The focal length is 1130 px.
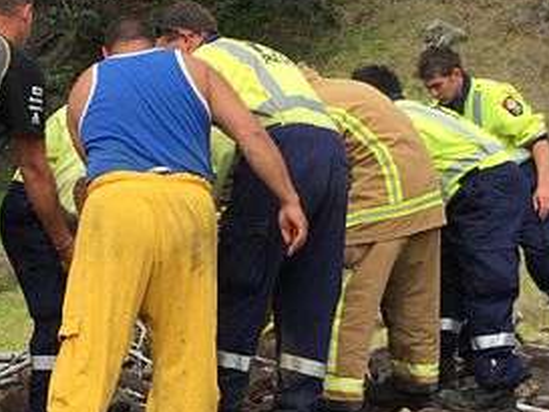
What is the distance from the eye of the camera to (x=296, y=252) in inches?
179

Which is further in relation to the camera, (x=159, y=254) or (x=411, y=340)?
(x=411, y=340)

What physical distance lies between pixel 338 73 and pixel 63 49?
5.34 metres

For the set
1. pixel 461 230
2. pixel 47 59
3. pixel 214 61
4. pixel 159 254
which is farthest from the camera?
pixel 47 59

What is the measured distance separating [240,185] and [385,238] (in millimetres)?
877

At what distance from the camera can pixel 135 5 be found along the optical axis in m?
23.2

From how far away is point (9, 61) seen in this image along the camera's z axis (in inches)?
164

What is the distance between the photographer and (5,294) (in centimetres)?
1229

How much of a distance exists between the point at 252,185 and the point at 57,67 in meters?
16.5

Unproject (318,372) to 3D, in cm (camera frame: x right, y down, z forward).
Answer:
(17, 66, 453)

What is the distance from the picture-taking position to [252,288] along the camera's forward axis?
14.6ft

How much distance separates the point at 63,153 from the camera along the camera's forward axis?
4.94m

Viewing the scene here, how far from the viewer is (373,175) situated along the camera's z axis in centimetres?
512

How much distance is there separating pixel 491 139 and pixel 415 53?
17.0 meters

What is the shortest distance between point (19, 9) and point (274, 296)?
1556 millimetres

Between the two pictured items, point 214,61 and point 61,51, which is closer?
point 214,61

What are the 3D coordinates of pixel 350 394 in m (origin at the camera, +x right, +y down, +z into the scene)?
(0.32, 0.81, 4.94)

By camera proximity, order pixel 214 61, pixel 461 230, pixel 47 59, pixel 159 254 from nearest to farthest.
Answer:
pixel 159 254 < pixel 214 61 < pixel 461 230 < pixel 47 59

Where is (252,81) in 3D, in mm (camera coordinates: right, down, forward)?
(-91, -508, 4608)

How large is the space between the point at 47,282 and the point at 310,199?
115cm

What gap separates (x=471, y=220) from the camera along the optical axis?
5.64 m

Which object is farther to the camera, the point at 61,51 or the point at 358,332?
the point at 61,51

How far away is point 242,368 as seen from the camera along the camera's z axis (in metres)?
4.51
